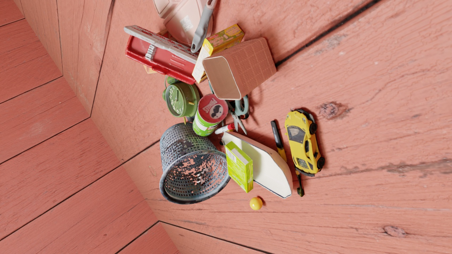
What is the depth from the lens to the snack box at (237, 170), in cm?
90.0
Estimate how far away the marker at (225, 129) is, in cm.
91.9
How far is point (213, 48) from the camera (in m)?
0.697
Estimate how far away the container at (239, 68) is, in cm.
64.6
